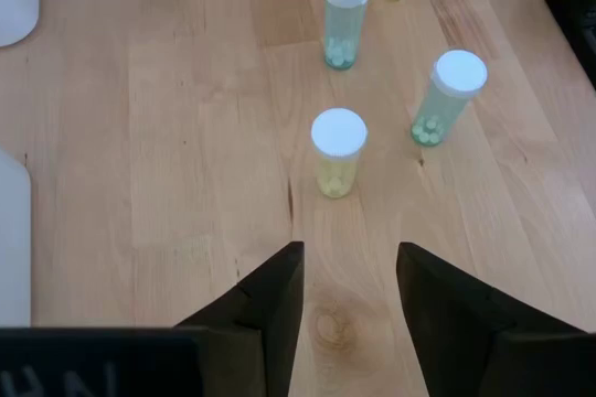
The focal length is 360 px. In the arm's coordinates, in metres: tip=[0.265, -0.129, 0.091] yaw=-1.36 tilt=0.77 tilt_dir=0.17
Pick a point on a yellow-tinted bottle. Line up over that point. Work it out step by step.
Yellow-tinted bottle: pixel (338, 152)
Where the gripper would land: (330, 309)
Error right in the image ≈ 0.000 m
Error up in the image ≈ 0.064 m
Image right, in the arm's axes = (cos(yaw), sin(yaw)) = (cos(-1.36), sin(-1.36)) = (0.209, -0.978)
Image up, in the arm's axes = (-sin(yaw), cos(yaw)) = (0.978, 0.209)
Move = error right * image right + error up * image up = 0.000 * (0.209, -0.978) + 0.064 * (0.978, 0.209) = (0.063, 0.013) m
New position = tip + move = (0.265, -0.129) + (0.063, 0.013) = (0.328, -0.116) m
Length of the move = sqrt(0.063^2 + 0.013^2) = 0.064 m
Lined up before moving (within 0.02 m)? 0.064 >= 0.02, so no
